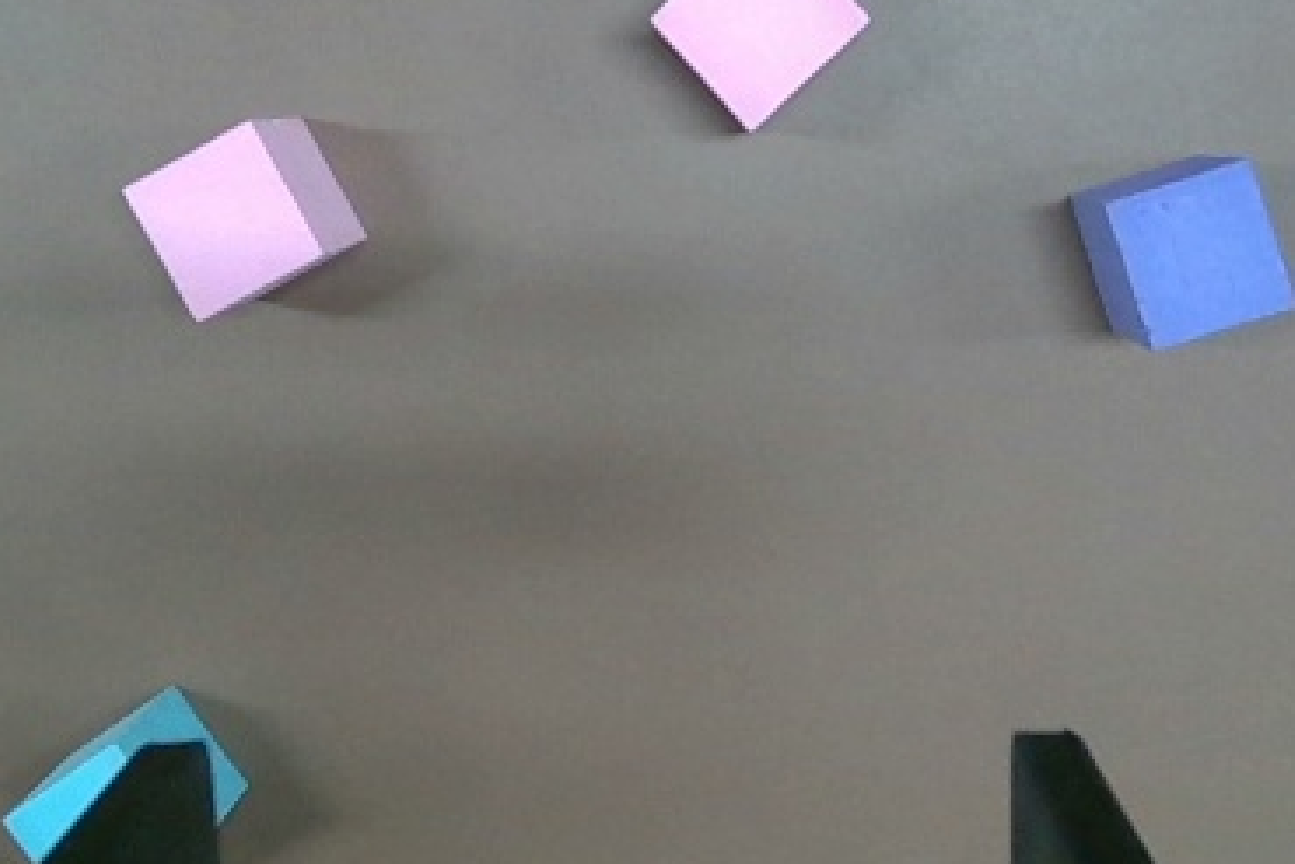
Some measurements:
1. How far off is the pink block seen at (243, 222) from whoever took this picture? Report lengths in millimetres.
~521 mm
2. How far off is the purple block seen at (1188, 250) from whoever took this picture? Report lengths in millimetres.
~515 mm
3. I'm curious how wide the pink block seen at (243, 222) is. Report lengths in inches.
~3.0 in
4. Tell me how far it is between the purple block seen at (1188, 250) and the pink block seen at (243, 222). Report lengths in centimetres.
~36.2 cm
